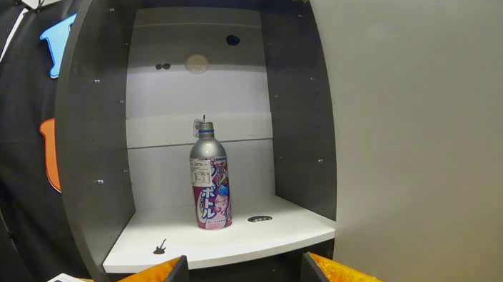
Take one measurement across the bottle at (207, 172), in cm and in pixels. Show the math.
Actual size ≈ 6.0 cm
Edge pixels: (189, 174), (228, 171)
Size in the image = √((228 − 189)² + (174 − 171)²) = 39 px
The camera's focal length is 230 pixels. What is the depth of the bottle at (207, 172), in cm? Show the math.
Distance = focal length × actual size ÷ size in the image = 230 × 6.0 ÷ 39 = 35.4 cm
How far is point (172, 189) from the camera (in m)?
0.483
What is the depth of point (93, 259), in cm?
19.3
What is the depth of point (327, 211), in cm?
34.6
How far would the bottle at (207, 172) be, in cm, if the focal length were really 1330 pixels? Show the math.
Distance = focal length × actual size ÷ size in the image = 1330 × 6.0 ÷ 39 = 204.6 cm
